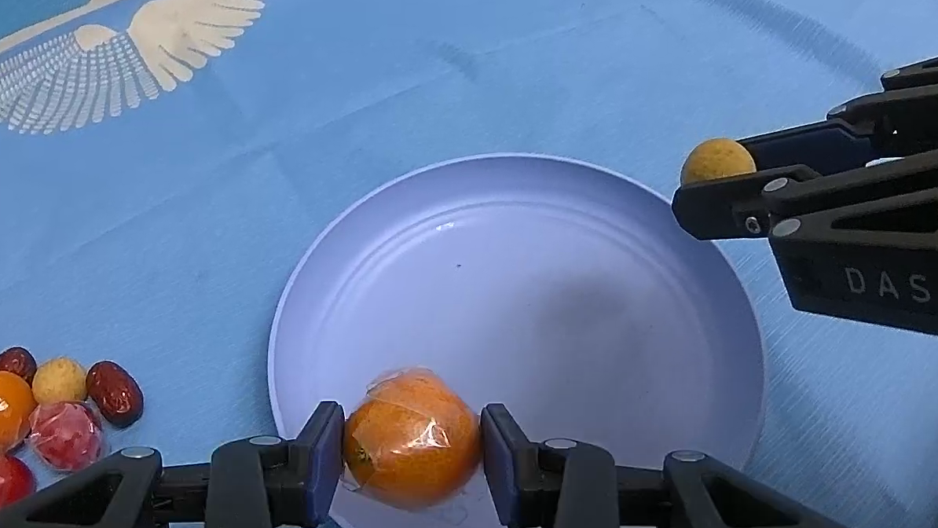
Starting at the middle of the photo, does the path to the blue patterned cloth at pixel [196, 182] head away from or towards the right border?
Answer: away from
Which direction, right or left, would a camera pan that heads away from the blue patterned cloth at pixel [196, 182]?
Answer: right
